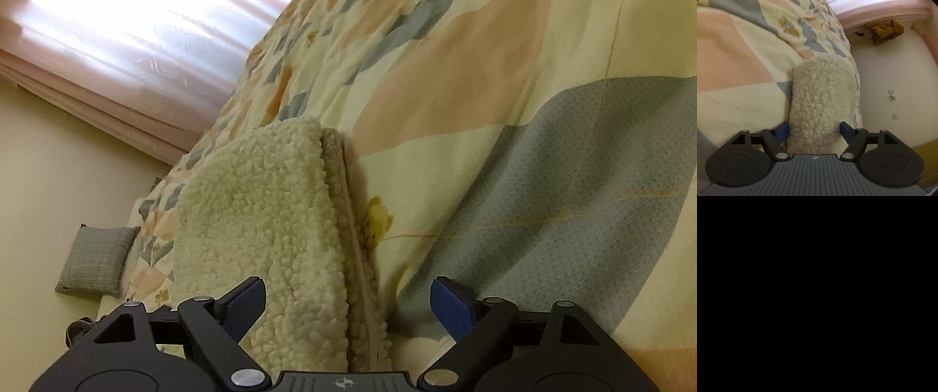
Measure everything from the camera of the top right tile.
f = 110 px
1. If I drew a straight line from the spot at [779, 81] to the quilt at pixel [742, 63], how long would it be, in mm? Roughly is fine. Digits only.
54
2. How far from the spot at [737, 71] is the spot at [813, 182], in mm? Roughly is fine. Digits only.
109
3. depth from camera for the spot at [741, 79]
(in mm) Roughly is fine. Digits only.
90
